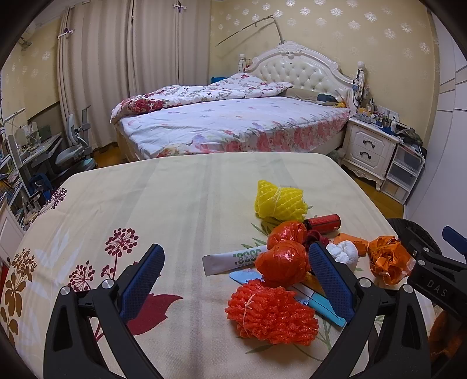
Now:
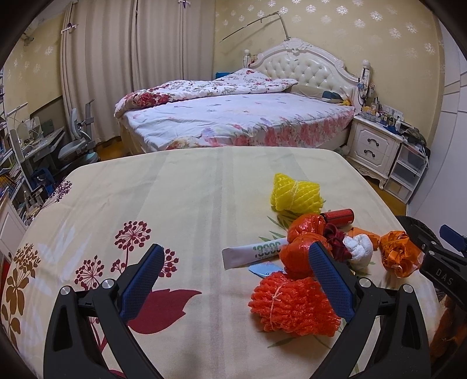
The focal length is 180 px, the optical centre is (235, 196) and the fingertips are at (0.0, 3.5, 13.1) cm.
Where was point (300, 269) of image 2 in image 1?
[275, 277]
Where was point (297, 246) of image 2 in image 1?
[272, 255]
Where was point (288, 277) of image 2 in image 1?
[265, 285]
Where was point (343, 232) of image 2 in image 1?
[328, 238]
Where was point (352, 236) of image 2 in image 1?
[337, 243]
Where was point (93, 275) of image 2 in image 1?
[85, 279]
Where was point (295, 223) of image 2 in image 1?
[275, 230]
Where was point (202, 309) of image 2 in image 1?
[183, 313]
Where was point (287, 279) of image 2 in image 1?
[263, 287]
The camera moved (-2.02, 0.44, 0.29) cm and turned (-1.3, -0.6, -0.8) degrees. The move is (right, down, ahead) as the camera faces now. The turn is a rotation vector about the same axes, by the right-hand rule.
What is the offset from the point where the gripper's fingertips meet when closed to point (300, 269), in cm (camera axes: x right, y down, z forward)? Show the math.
Match in image 1: (275, 277)
Lens distortion: too large to triangulate
Depth ~ 13.8 cm
Right of the camera ~ 5.6 cm
Down from the camera ~ 6.3 cm
From the fingertips = (right, down, depth) - fingertips = (5.6, 6.3, 13.8) - (0.0, 3.5, 13.1) = (5.6, 2.8, 0.7) cm
Would the fingertips close on that exact spot? no
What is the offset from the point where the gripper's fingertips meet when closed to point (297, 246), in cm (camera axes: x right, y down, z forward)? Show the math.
Match in image 1: (272, 255)
Lens distortion: too large to triangulate
Depth ~ 14.1 cm
Right of the camera ~ 5.2 cm
Down from the camera ~ 4.2 cm
From the fingertips = (right, down, depth) - fingertips = (5.2, 4.2, 14.1) - (0.0, 3.5, 13.1) = (5.2, 0.7, 1.0) cm
Would the fingertips close on that exact spot? no
